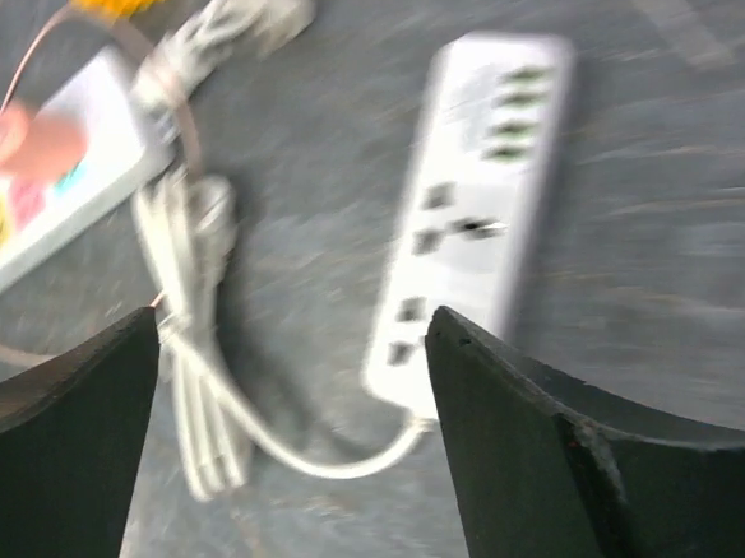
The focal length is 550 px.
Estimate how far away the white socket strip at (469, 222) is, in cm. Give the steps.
Real size: about 5.2 cm
Edges: (403, 207), (530, 236)
Apparent size = sqrt((530 - 403)^2 + (236 - 207)^2) = 130 px
Distance = focal length * real size / apparent size = 550 * 5.2 / 130 = 22.0 cm
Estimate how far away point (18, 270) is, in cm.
39.3
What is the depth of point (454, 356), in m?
0.12
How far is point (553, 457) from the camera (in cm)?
7.6
